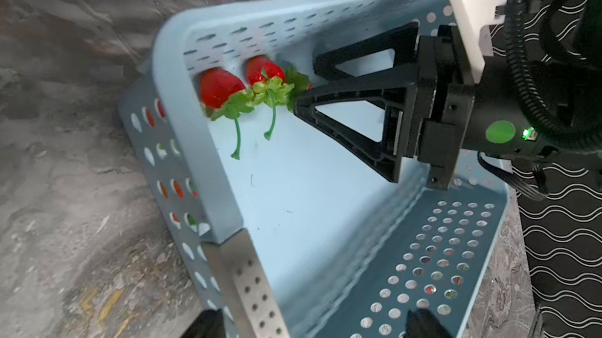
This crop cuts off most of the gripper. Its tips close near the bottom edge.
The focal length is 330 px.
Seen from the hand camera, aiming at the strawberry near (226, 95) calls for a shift up.
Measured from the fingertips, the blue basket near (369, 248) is 0.205 meters away.
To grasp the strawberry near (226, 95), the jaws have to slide left.
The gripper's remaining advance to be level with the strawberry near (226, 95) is 0.110 meters.
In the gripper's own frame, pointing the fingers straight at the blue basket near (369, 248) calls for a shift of 0.045 meters to the right and 0.120 meters down.
